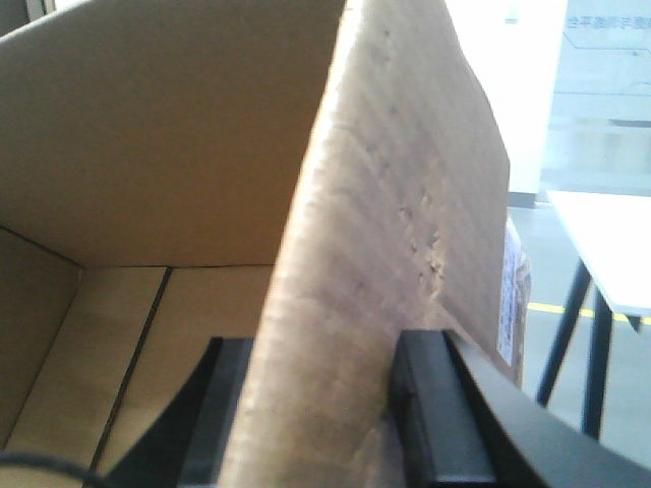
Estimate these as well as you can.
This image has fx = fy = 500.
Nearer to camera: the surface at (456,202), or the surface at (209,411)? the surface at (209,411)
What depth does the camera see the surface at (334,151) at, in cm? 10cm
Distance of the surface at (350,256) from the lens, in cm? 9cm
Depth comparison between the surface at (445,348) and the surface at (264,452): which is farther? the surface at (445,348)
